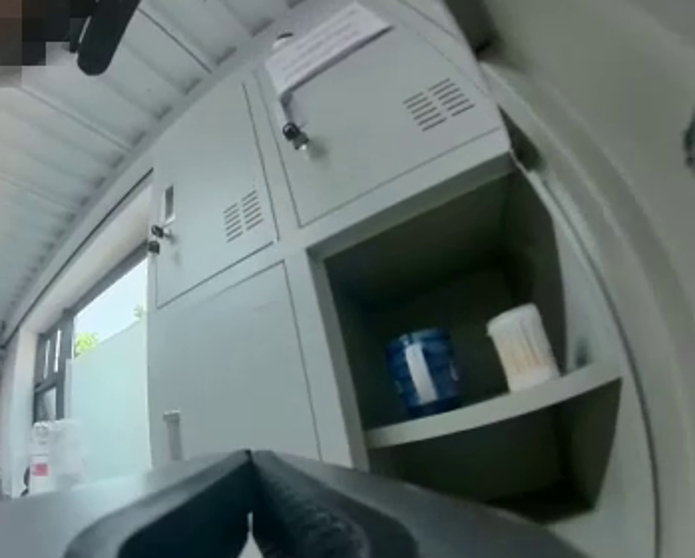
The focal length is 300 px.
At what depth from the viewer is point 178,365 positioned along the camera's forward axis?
371 mm

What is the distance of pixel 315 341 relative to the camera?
1.008 feet

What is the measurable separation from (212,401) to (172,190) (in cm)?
43.0

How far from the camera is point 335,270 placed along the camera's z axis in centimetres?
39.9

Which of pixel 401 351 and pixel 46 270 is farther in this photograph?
pixel 46 270

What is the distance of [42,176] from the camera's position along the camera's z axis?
4.206 ft

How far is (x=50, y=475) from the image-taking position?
27.48 inches

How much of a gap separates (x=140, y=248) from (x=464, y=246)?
2177 millimetres

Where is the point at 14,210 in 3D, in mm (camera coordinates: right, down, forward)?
(-2380, -593, 1327)

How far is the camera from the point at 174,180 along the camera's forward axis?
531 mm

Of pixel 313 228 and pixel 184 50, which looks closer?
pixel 313 228

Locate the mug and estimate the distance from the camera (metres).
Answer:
(425, 371), 0.303 metres

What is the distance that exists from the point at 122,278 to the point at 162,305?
2124mm

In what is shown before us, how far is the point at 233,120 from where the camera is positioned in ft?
1.650

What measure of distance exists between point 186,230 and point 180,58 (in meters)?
1.418

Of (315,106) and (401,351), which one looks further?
(315,106)

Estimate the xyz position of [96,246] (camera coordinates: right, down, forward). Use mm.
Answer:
(-1781, -279, 1671)

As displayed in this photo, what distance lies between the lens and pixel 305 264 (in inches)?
13.46
